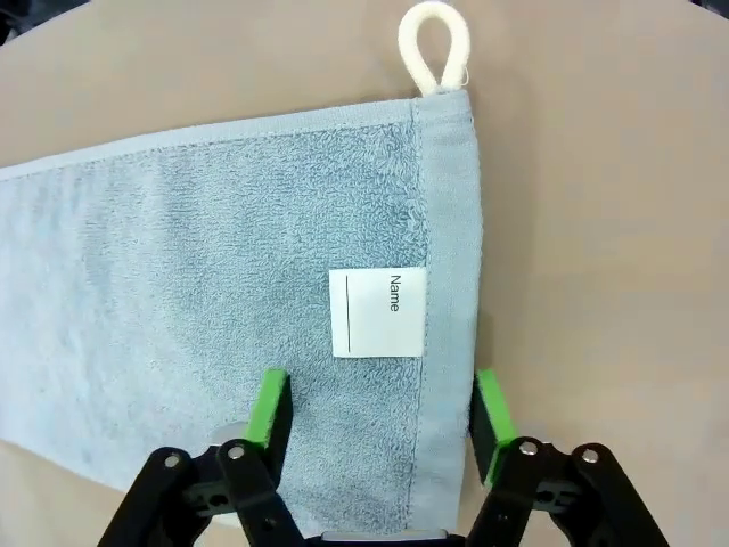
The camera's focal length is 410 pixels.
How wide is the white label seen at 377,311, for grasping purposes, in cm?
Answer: Somewhere near 3.3 centimetres.
